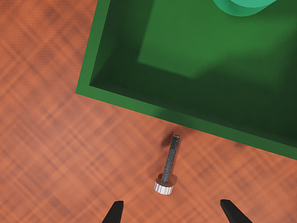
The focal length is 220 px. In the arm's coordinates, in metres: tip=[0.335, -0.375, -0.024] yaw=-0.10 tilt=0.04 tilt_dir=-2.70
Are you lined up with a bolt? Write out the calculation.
Bolt: pixel (164, 181)
Going straight down, the gripper lands at: (168, 168)
Error right in the image ≈ -0.002 m
Error up in the image ≈ -0.010 m
Image right, in the arm's axes = (cos(yaw), sin(yaw)) = (cos(-0.10), sin(-0.10)) = (0.995, -0.100)
Image up, in the arm's axes = (-sin(yaw), cos(yaw)) = (0.100, 0.995)
Move = error right × image right + error up × image up = -0.002 × (0.995, -0.100) + (-0.010) × (0.100, 0.995) = (-0.003, -0.010) m
Target = tip + move = (0.335, -0.375) + (-0.003, -0.010) = (0.332, -0.385) m
Distance to move = √((-0.003)² + (-0.010)²) = 0.010 m
Lined up (within 0.02 m)? 0.010 < 0.02, so yes
